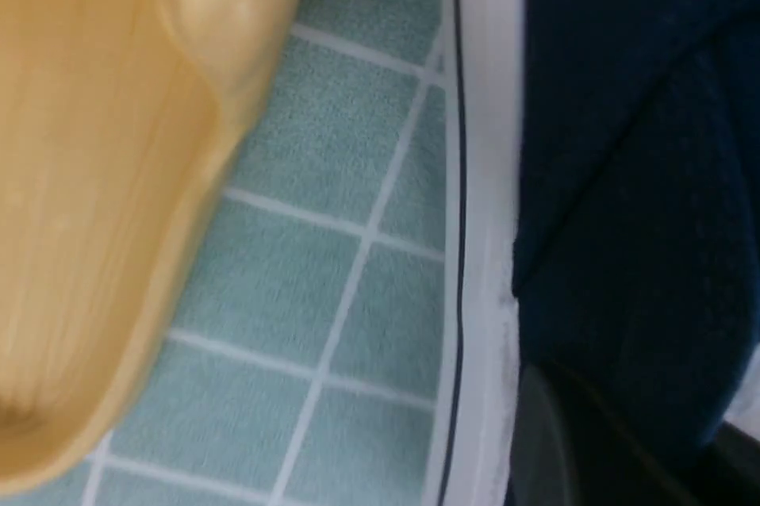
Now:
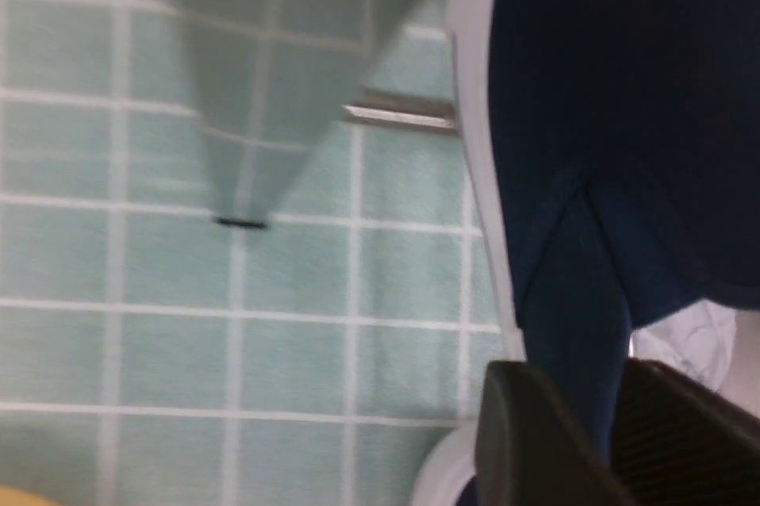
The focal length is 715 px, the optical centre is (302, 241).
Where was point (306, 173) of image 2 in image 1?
out of view
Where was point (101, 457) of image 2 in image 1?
out of view
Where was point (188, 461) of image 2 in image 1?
out of view
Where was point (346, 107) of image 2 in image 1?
out of view
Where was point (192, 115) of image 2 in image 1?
out of view
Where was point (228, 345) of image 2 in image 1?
out of view
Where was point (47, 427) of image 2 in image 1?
out of view
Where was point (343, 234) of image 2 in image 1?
out of view
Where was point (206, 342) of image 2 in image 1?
out of view
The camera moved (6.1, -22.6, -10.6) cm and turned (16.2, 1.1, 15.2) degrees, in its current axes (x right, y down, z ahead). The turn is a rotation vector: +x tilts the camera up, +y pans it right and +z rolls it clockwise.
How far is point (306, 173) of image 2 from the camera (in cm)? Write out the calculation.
In image 1: out of view, so can't triangulate
Estimated depth ≈ 29.3 cm
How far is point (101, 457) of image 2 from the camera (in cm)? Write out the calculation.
In image 1: out of view, so can't triangulate
Estimated depth ≈ 28.3 cm
